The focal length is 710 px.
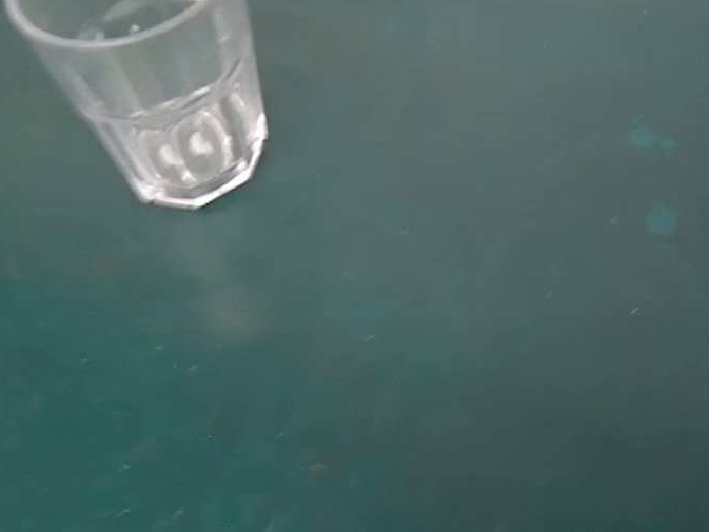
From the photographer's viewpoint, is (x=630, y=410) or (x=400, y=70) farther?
(x=400, y=70)

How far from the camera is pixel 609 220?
30.6 cm

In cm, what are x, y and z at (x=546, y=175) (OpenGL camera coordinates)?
(8.6, 3.7, -32.3)

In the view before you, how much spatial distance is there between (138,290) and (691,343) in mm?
223

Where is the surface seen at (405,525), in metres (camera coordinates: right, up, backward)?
(0.017, -0.082, -0.235)

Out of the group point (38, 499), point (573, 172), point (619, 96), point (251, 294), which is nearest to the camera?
point (38, 499)

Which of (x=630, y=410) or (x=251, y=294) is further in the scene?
(x=251, y=294)

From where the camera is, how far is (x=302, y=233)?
12.34 inches

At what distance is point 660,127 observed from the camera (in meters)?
0.336

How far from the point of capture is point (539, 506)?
9.30 inches

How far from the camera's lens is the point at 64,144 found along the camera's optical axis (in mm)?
359

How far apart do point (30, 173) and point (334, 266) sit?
164 mm

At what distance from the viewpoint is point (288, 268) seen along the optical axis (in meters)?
0.303

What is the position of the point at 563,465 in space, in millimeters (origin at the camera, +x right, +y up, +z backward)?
(73, -65, -244)

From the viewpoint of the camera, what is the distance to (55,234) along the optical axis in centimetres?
32.4

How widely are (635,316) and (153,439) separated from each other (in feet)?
0.623

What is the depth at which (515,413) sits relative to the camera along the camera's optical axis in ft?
0.843

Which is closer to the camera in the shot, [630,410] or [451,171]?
[630,410]

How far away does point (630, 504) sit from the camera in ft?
0.771

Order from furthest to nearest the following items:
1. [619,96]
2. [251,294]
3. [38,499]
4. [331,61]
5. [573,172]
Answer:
[331,61] → [619,96] → [573,172] → [251,294] → [38,499]

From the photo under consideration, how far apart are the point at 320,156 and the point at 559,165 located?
0.110m

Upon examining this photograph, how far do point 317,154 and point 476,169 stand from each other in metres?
0.075

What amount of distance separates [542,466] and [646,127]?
6.68 inches
